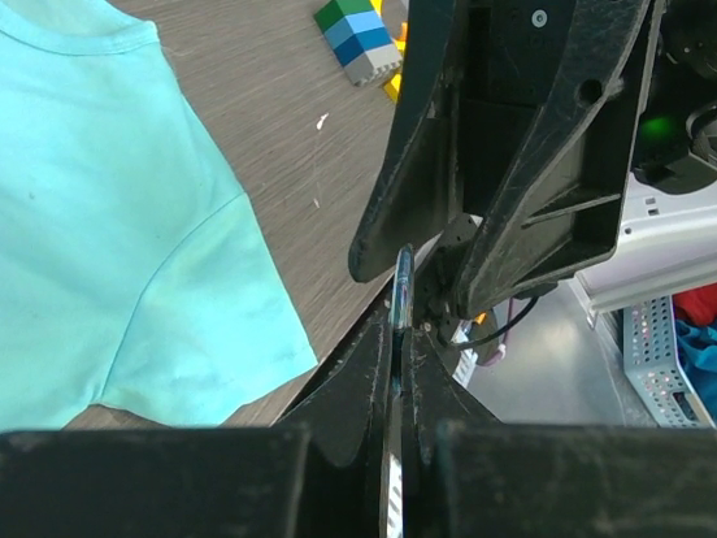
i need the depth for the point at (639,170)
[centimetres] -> About 30.3 centimetres from the camera.
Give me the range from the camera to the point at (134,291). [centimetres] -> Roughly 33.9 centimetres.
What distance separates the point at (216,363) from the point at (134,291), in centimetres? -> Around 6.5 centimetres.
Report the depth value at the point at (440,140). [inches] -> Maybe 8.2 inches.
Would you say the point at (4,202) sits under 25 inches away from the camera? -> Yep.
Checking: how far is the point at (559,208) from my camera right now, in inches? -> Close to 7.3 inches.
